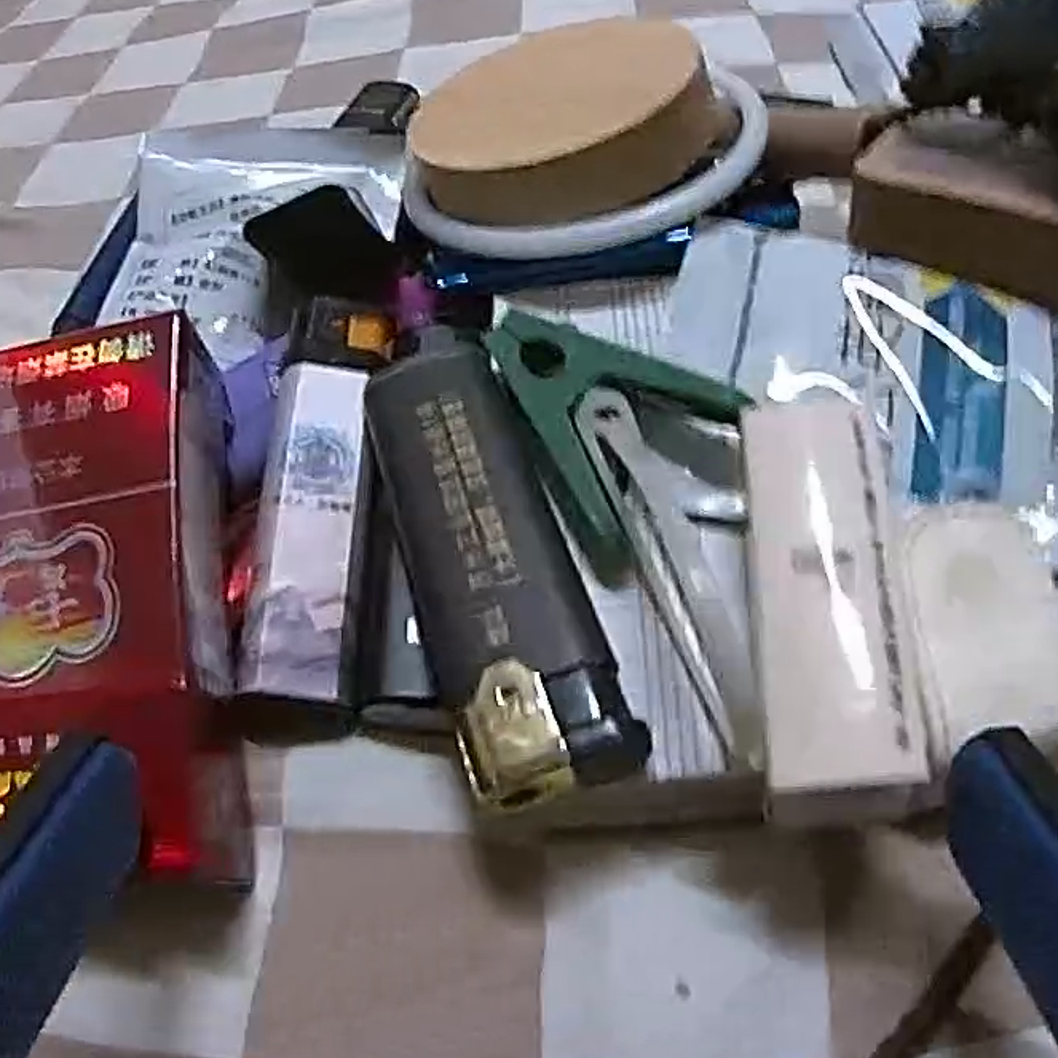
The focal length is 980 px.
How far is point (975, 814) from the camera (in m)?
0.096
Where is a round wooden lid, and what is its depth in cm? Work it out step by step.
Location: (575, 118)
Endpoints: (418, 162), (708, 85)
Apparent size = sqrt((708 - 418)**2 + (162 - 85)**2) = 300 px
Physical size ~ 6.2 cm
Depth = focal length * physical size / apparent size = 980 * 6.2 / 300 = 20.3 cm
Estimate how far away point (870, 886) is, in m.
0.123
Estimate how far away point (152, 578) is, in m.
0.130
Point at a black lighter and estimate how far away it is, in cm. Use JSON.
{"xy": [522, 659], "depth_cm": 12.9}
